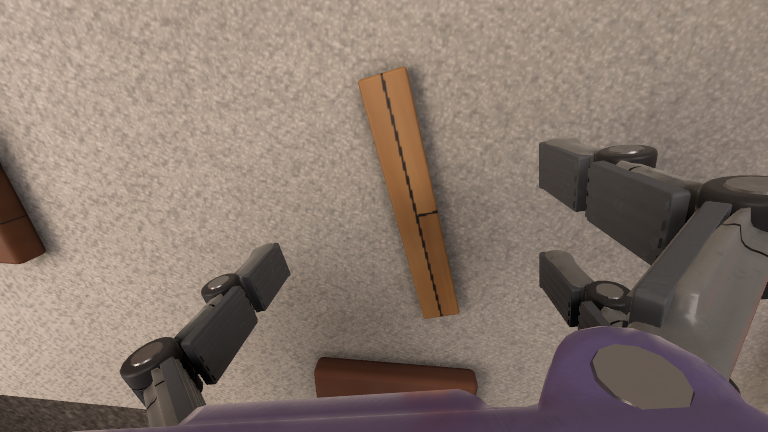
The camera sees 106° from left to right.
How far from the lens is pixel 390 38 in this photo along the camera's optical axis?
0.182m

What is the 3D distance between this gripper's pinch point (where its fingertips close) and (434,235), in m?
0.082

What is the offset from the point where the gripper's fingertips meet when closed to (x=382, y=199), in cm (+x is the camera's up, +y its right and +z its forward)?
(2.5, -1.1, 8.0)

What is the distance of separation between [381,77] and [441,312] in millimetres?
192

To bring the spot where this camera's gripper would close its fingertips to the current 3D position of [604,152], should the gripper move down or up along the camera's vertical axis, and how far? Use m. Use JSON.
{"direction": "up", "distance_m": 0.032}

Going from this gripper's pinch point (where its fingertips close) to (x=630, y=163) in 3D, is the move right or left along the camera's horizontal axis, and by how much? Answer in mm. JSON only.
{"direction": "right", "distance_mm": 58}

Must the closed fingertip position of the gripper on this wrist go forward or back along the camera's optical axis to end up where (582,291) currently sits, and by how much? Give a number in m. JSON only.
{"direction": "back", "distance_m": 0.030}

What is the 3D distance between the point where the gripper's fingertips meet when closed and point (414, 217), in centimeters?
7.4

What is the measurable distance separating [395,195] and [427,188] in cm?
2.4

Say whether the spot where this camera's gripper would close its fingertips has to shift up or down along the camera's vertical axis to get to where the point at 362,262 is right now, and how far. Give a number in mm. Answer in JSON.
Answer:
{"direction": "down", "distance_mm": 28}

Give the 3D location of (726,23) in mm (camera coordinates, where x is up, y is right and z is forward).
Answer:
(110, 195, 165)

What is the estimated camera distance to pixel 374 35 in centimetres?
18.2

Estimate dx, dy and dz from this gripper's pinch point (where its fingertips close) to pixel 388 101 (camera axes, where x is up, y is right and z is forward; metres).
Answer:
(0.086, -0.007, 0.040)

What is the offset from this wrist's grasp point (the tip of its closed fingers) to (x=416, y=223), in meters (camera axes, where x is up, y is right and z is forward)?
(0.007, 0.015, 0.074)

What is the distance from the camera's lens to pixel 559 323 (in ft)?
0.854

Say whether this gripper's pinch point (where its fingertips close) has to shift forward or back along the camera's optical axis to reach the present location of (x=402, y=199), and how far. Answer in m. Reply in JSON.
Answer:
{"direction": "forward", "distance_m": 0.067}

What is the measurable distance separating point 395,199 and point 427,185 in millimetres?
25

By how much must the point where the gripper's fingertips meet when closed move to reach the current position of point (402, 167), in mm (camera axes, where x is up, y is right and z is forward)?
(46, 3, 57)

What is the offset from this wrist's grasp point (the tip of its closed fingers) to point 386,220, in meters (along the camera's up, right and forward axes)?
(0.009, -0.008, 0.087)

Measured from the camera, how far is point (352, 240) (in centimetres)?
24.3
